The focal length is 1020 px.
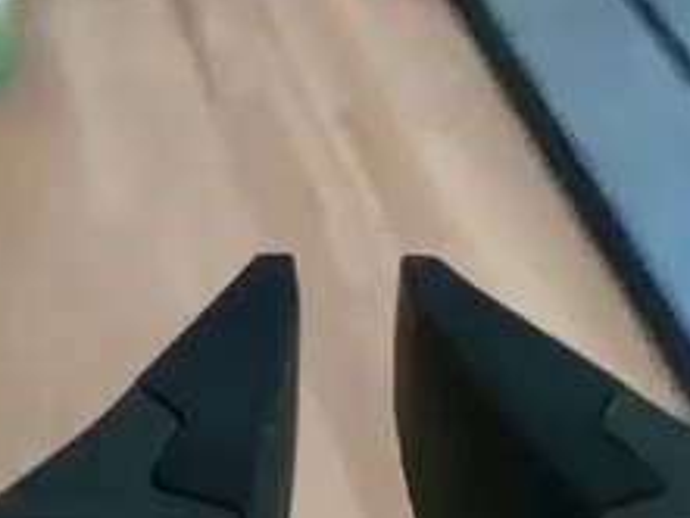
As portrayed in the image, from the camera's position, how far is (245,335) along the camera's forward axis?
86 mm

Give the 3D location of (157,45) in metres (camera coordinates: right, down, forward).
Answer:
(-0.139, -0.158, 0.728)

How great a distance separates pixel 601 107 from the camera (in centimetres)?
206.7

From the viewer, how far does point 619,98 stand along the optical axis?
2101mm

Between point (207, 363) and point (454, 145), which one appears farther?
point (454, 145)

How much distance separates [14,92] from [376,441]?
331 mm

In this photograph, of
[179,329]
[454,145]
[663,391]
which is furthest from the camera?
[454,145]

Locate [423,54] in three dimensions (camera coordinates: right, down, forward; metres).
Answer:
(0.061, -0.163, 0.804)

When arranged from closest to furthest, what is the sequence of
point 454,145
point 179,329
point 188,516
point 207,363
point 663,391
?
point 188,516 → point 207,363 → point 179,329 → point 663,391 → point 454,145

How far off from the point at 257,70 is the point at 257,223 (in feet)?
0.452

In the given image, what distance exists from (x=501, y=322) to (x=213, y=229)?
57.2cm

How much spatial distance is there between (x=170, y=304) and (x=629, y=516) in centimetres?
56.9

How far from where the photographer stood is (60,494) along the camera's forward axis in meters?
0.061

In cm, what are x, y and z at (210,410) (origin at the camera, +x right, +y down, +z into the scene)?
(-1.0, 1.0, 7.2)

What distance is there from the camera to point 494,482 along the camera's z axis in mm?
80

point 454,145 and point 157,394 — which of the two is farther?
point 454,145

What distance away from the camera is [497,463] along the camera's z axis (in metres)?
0.079

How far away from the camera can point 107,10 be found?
2.406 feet

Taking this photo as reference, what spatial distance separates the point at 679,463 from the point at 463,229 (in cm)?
65.1

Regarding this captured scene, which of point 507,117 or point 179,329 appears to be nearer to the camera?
point 179,329

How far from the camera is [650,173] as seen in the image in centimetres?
200.6

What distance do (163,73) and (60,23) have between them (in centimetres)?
8.5

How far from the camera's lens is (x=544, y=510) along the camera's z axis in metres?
0.072
